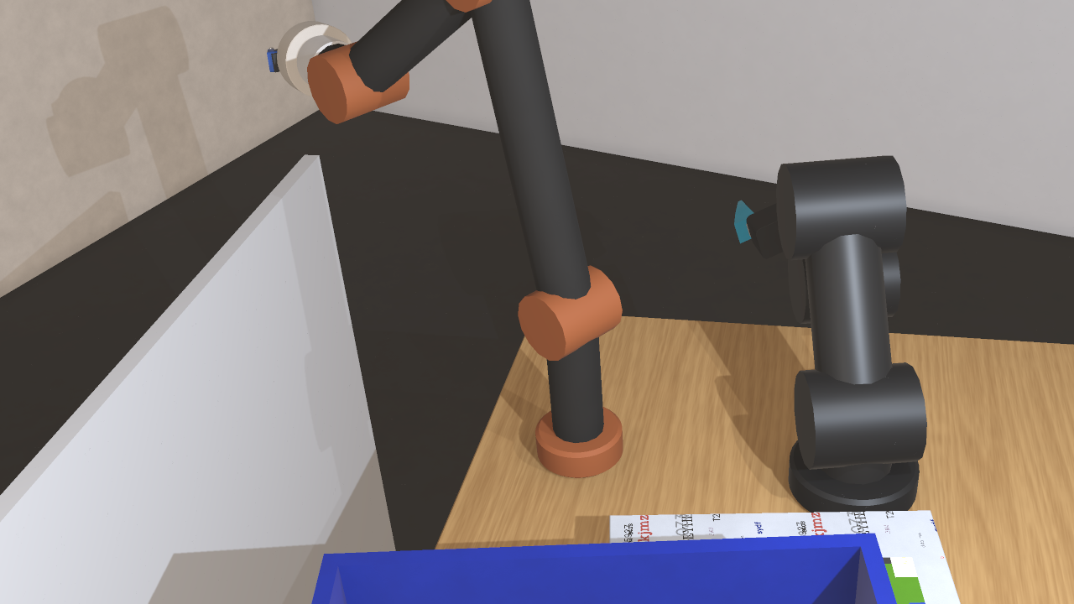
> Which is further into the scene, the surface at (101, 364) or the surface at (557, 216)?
The surface at (101, 364).
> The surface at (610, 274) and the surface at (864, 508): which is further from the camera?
The surface at (610, 274).
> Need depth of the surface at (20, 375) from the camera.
About 2.90 meters.
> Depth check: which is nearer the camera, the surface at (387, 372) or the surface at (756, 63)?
The surface at (387, 372).
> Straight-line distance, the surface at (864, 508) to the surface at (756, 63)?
About 2.34 meters.
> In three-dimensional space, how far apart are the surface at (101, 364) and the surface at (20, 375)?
About 0.20 meters.
